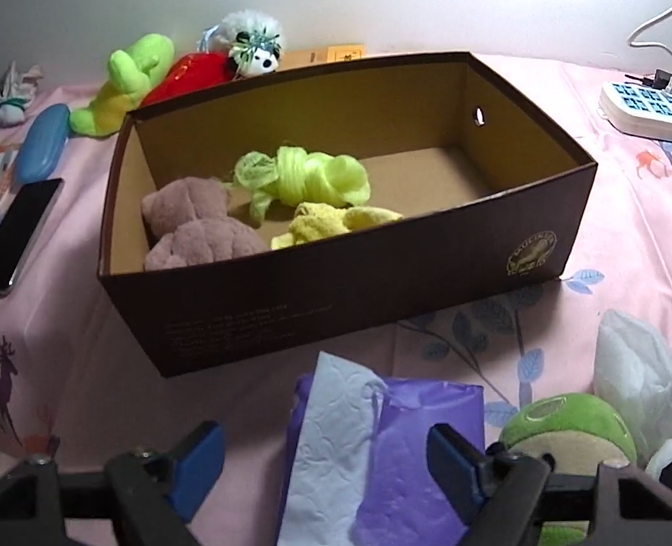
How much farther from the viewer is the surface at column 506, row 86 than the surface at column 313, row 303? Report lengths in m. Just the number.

0.080

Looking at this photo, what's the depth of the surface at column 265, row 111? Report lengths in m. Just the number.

0.413

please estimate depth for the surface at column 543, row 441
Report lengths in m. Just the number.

0.204

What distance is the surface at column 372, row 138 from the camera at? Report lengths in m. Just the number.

0.464

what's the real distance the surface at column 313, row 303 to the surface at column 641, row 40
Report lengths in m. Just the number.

0.710

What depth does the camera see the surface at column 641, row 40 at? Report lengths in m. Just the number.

0.588

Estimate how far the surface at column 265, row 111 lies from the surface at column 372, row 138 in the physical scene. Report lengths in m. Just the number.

0.113

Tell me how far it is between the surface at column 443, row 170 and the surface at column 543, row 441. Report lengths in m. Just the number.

0.315

